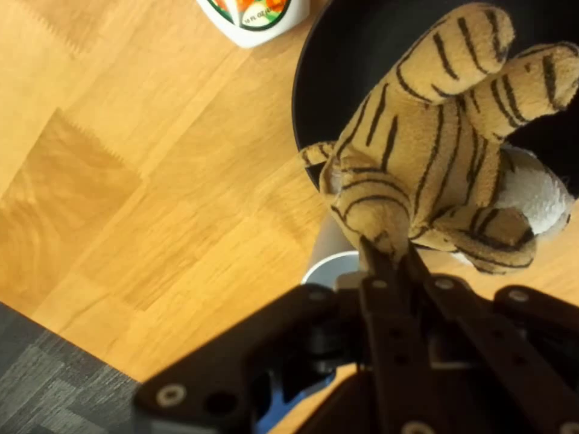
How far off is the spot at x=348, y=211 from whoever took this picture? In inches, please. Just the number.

6.2

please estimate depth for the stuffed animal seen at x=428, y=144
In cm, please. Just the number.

16.5

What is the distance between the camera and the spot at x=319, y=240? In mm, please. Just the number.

306

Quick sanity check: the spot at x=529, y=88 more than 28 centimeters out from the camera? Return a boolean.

False

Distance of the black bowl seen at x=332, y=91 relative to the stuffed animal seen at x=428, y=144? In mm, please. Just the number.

115

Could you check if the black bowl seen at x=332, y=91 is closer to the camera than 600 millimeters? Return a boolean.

True

